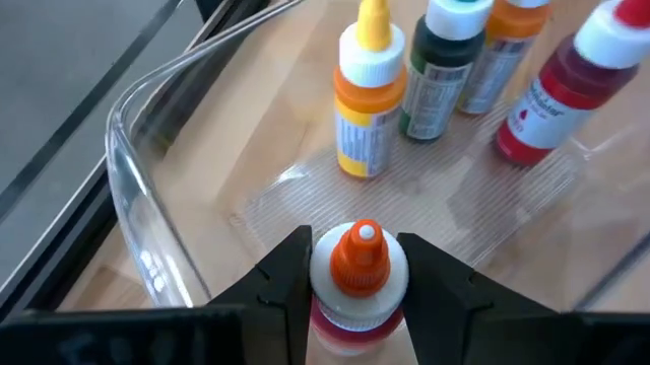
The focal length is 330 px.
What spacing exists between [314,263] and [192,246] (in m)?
0.138

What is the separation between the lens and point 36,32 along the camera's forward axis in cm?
158.4

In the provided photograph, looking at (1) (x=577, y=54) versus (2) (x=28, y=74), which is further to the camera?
(2) (x=28, y=74)

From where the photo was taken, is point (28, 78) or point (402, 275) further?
point (28, 78)

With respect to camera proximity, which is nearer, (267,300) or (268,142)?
(267,300)

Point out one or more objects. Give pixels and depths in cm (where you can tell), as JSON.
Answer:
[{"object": "clear tub", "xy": [133, 193]}, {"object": "orange-capped bottle", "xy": [358, 274], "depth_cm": 8.0}]

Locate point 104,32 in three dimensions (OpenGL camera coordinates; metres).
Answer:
(-1.080, 0.739, -1.569)

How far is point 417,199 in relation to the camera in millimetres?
207

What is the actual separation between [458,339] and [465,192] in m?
0.155

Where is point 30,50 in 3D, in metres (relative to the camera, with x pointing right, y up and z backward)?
(-1.402, 0.641, -1.538)

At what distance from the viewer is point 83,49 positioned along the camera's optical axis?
1.528m

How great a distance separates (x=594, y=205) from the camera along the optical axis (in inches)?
7.86

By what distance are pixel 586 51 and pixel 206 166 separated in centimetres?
21.9

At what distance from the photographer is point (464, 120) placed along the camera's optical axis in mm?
230

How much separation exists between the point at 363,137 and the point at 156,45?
169.1 cm

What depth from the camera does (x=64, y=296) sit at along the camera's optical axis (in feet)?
0.627

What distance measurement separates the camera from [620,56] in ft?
0.454

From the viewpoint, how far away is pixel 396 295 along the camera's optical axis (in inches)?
3.37
